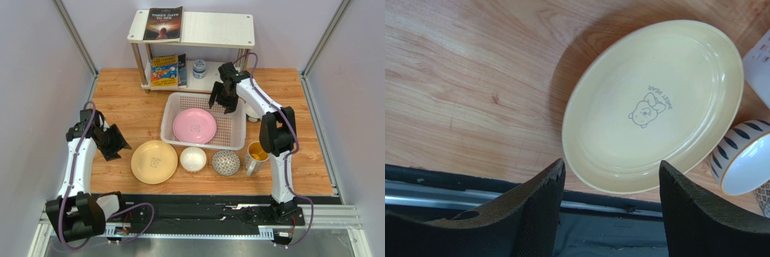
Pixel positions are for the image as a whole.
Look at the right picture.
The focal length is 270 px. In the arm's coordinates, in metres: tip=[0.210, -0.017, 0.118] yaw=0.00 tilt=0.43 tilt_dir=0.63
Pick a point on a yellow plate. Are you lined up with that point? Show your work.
Yellow plate: pixel (651, 104)
Spot straight below the gripper: (574, 95)
Error right in the image ≈ 0.087 m
Error up in the image ≈ -0.040 m
Image right, in the arm's axes = (cos(yaw), sin(yaw)) = (cos(0.00), sin(0.00)) = (1.000, 0.000)
Image up, in the arm's axes = (-sin(yaw), cos(yaw)) = (0.000, 1.000)
Move = error right × image right + error up × image up = 0.087 × (1.000, 0.000) + (-0.040) × (0.000, 1.000) = (0.087, -0.040) m
New position = tip + move = (0.210, -0.017) + (0.087, -0.040) = (0.297, -0.057) m
Length of the move = √(0.087² + (-0.040)²) = 0.096 m
Lined up (within 0.02 m)? 0.096 ≥ 0.02, so no
